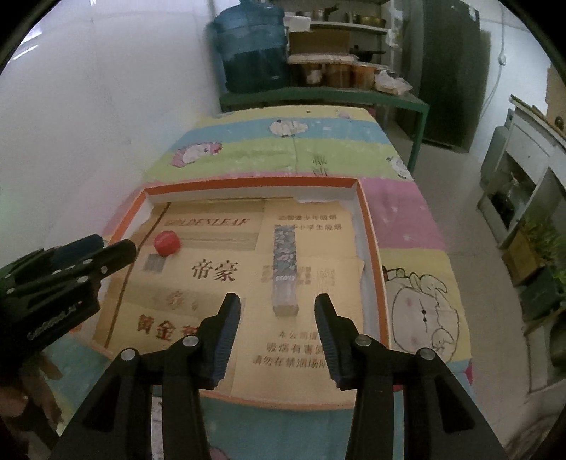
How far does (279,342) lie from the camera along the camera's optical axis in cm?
16.3

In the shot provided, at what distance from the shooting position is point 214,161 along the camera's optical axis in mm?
357

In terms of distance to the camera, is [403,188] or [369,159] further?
[369,159]

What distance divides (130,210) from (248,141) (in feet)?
0.85

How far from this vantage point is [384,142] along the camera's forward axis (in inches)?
14.42

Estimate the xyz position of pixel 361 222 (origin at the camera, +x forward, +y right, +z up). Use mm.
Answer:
(215, 85, 21)

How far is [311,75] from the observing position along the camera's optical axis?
2.103ft

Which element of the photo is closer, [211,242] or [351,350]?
[351,350]

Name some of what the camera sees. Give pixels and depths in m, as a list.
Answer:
- red cap (166, 242): 0.218 m
- patterned box (285, 269): 0.181 m
- tray (368, 226): 0.196 m

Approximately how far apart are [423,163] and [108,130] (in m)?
1.69

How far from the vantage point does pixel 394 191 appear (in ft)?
0.88

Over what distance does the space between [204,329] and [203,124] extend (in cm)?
60.2

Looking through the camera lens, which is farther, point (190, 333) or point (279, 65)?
point (279, 65)

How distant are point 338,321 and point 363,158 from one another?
12.38 inches

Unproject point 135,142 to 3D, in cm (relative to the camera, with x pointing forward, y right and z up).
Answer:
(34.3, -29.6, 20.5)

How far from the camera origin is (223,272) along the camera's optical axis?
0.20 meters

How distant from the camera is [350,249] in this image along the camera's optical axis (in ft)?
0.69

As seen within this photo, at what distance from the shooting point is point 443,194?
1.02 metres
